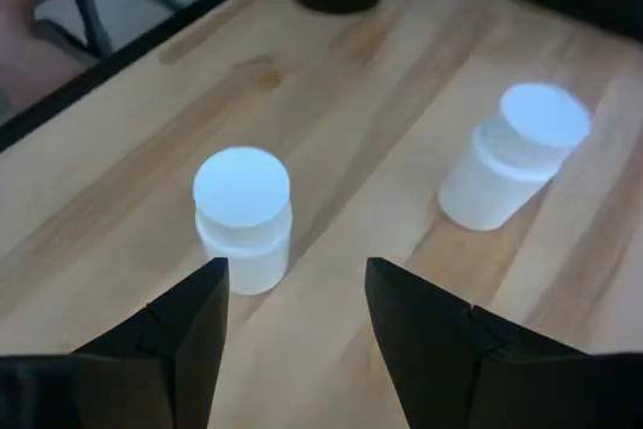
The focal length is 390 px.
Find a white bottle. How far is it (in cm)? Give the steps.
Pixel: (524, 142)
Edges: (476, 127), (544, 183)
Apparent size = √((544 − 476)² + (183 − 127)²) = 88 px
Physical size ≈ 3.8 cm
Depth = focal length × physical size ÷ apparent size = 390 × 3.8 ÷ 88 = 16.8 cm
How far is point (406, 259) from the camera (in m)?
0.200
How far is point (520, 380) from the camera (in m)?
0.053
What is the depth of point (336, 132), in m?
0.245
